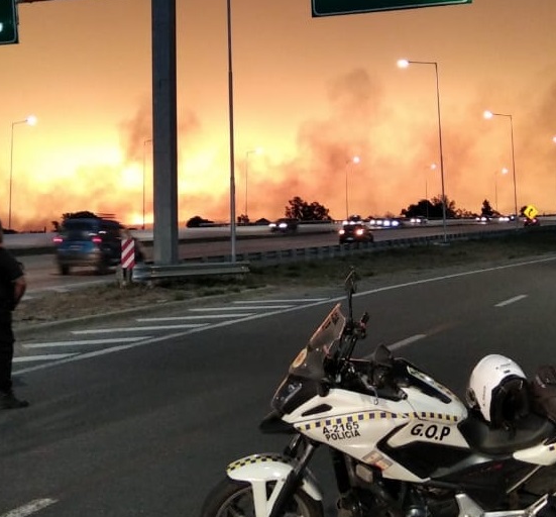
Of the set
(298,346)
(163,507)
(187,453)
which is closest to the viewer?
(163,507)

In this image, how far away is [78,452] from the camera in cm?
606

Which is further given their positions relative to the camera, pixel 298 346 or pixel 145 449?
pixel 298 346

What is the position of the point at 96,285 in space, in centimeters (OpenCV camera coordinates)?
(-502, 74, 2052)

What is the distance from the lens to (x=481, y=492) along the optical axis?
363 cm

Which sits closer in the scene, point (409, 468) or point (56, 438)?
point (409, 468)

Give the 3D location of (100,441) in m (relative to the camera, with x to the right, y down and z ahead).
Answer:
(-1.51, 1.55, 6.35)

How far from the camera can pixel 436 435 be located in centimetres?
356

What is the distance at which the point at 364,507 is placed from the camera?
3597 mm

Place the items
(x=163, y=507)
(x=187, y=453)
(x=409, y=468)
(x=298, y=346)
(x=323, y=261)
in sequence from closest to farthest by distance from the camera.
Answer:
1. (x=409, y=468)
2. (x=163, y=507)
3. (x=187, y=453)
4. (x=298, y=346)
5. (x=323, y=261)

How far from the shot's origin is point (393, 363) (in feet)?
11.8

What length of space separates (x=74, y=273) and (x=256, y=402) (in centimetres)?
2051

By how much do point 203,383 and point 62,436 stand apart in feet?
7.39

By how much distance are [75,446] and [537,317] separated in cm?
981

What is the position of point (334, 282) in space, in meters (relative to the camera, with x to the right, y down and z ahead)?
(1.76, 0.74, 23.03)

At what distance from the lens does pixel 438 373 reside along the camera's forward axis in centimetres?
873

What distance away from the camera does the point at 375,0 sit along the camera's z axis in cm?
1636

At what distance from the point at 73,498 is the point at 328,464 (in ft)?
6.10

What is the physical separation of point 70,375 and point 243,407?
2.85m

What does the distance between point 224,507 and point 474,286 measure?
17668 millimetres

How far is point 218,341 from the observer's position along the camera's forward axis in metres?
11.5

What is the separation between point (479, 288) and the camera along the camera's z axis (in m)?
19.8

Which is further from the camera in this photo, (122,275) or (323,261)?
(323,261)
